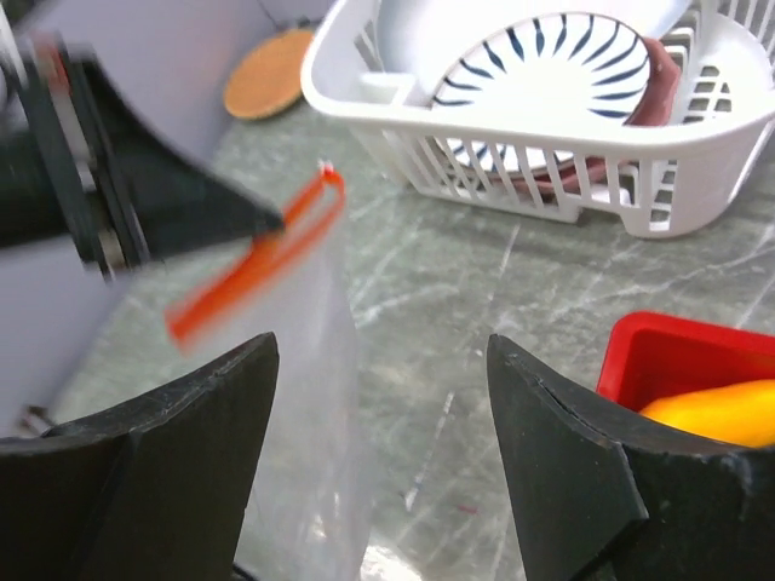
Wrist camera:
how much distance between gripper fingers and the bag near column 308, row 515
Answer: about 340 mm
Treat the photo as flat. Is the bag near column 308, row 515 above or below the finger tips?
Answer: below
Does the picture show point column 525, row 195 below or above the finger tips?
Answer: above
